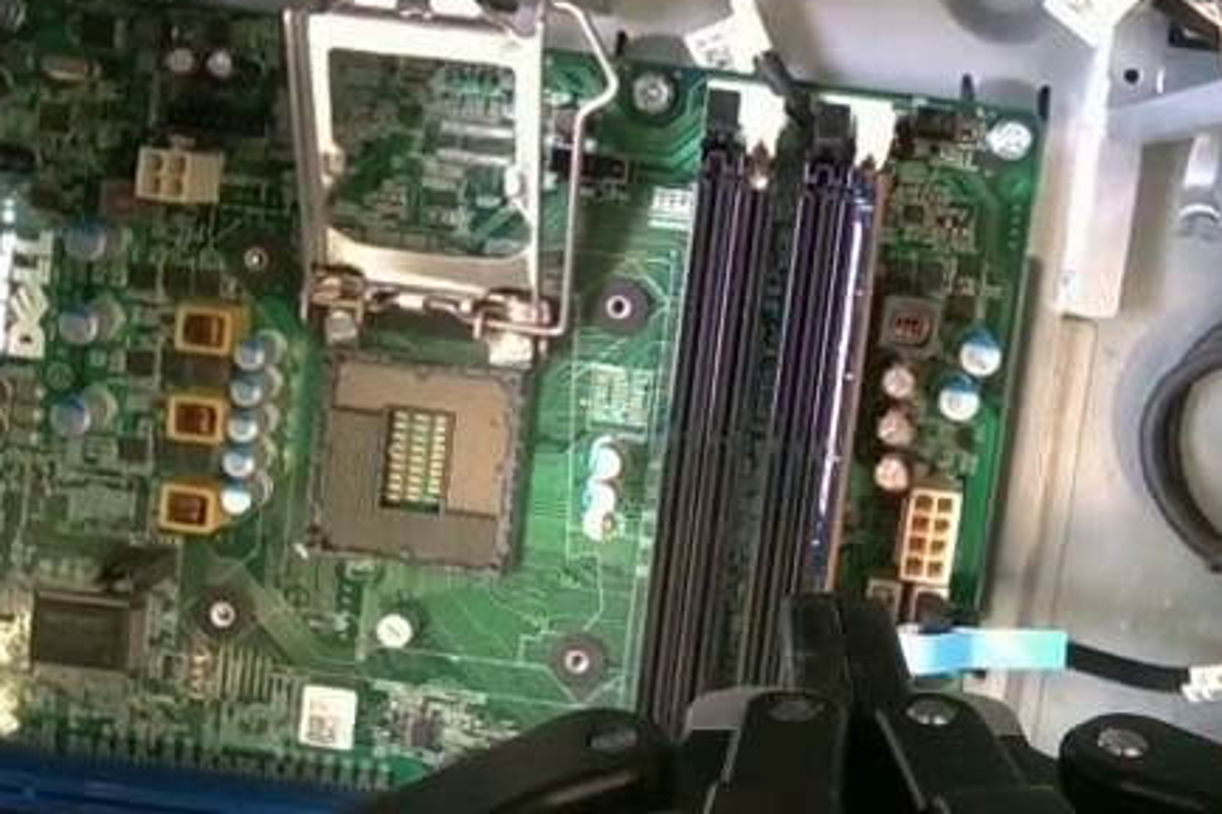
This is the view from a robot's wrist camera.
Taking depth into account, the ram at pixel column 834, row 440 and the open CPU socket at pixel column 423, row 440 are 9 cm apart.
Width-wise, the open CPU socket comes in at 4 cm.
